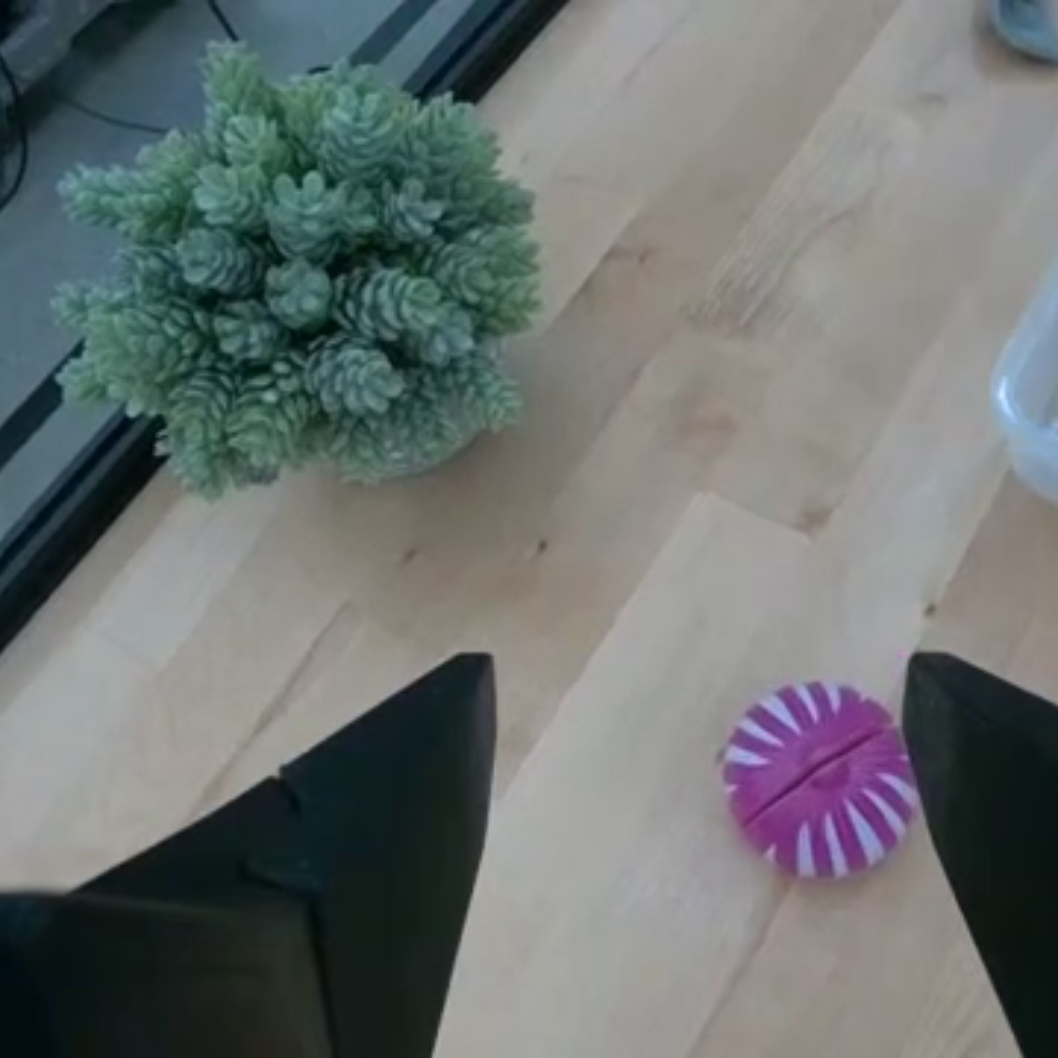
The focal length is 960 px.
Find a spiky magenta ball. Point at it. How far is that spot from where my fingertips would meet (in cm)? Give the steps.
Where the fingertips would meet: pixel (709, 704), depth ≈ 11.0 cm
Spiky magenta ball: pixel (821, 786), depth ≈ 26.0 cm
Ahead = object depth - fingertip depth = 26.0 - 11.0 = 15.0 cm
Right of the fingertips ≈ 4.5 cm
Down from the fingertips ≈ 4.9 cm
Distance = √(ahead² + right² + down²) = √(15.0² + 4.5² + 4.9²) = 16.4 cm
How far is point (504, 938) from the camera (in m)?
0.292
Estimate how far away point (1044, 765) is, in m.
0.078
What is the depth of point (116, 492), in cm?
38.4
